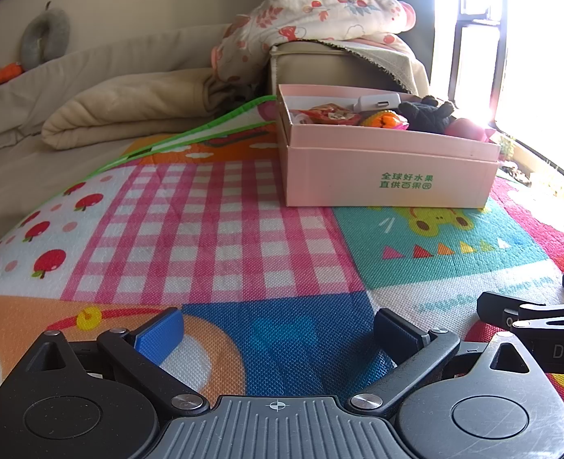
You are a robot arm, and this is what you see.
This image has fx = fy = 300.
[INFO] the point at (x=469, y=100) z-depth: 93.9 inches
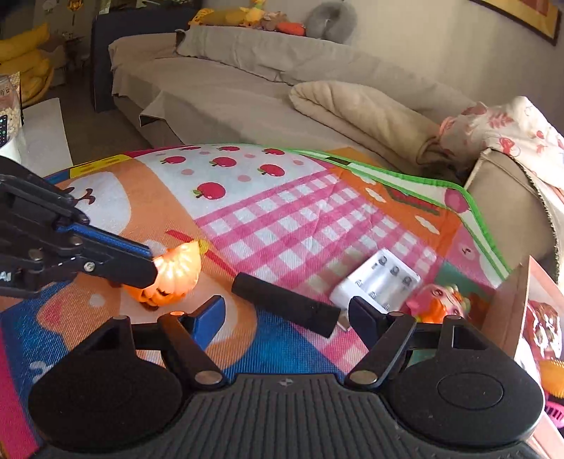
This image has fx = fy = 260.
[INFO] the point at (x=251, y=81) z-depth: 40.0 inches
